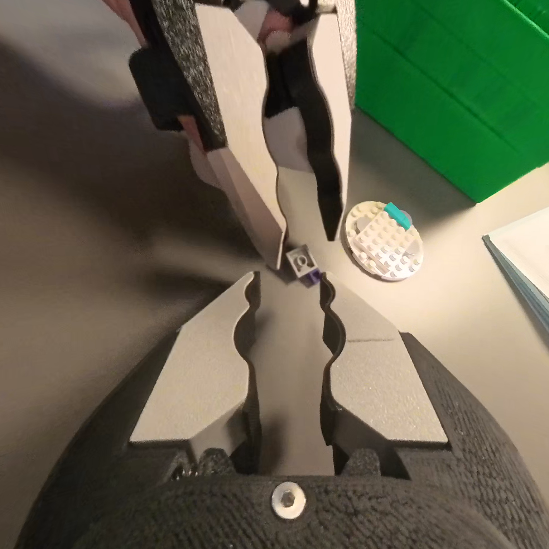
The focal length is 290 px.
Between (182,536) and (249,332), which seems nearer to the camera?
(182,536)

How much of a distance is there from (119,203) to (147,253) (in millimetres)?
34

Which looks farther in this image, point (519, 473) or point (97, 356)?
point (97, 356)

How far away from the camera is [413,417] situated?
63 millimetres

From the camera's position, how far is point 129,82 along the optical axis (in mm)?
208

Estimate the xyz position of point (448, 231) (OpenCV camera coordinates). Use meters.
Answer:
(0.144, -0.033, 0.233)

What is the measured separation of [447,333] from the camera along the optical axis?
0.187m

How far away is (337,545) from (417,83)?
0.926ft

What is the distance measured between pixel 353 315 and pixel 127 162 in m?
0.159

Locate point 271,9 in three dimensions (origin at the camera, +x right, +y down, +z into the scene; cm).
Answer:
(0.0, -11.5, 13.9)

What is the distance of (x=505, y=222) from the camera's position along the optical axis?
0.857 feet

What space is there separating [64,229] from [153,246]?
0.135 ft

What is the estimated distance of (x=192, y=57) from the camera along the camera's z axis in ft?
0.336

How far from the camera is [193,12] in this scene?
0.101 meters

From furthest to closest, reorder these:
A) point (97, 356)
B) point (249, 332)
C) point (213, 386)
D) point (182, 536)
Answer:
point (97, 356)
point (249, 332)
point (213, 386)
point (182, 536)

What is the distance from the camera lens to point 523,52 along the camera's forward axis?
0.592 ft

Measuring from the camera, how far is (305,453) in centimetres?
13.2

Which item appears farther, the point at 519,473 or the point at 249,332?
the point at 249,332

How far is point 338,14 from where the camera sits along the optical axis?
138 mm

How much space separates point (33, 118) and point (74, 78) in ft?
0.134

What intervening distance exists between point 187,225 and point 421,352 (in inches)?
5.48

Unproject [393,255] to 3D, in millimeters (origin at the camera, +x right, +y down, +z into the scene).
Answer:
(82, -11, 195)

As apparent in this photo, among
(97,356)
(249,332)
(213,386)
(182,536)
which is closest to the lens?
(182,536)
